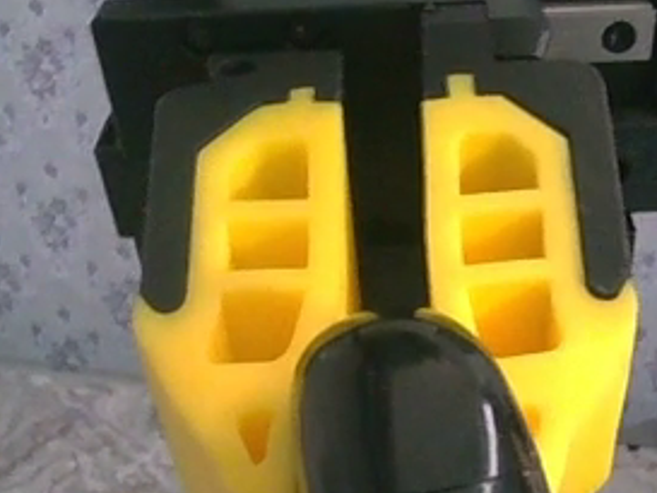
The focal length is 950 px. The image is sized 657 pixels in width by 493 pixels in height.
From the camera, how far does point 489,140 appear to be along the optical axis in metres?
0.129

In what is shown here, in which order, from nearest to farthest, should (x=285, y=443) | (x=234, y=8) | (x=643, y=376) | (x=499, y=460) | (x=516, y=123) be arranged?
1. (x=499, y=460)
2. (x=285, y=443)
3. (x=516, y=123)
4. (x=234, y=8)
5. (x=643, y=376)

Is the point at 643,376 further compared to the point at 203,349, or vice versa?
the point at 643,376

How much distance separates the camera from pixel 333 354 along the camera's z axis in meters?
0.081

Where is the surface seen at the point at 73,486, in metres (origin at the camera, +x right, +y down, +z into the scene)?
(-0.167, 0.160, 0.638)

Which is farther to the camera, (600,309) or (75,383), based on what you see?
(75,383)

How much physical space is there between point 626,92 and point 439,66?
1.88 inches

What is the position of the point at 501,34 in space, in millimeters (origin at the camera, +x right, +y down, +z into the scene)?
(26, -31, 141)

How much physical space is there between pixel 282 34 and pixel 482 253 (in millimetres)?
50

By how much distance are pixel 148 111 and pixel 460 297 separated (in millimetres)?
68

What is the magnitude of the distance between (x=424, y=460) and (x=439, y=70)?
0.253 ft

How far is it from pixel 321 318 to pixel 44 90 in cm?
72.0

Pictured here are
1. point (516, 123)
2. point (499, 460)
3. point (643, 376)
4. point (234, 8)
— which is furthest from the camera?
point (643, 376)

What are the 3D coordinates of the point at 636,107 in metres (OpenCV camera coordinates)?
(0.056, -0.025, 0.168)

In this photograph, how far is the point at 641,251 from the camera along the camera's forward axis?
0.715 m

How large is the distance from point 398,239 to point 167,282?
0.063 metres

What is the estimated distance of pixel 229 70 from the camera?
5.79 inches

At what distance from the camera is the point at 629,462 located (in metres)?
0.672

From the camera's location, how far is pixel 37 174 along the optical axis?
816 millimetres

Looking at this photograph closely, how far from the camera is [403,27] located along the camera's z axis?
149 millimetres

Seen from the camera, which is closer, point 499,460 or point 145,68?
point 499,460

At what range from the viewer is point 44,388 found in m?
0.759

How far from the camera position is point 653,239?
709mm
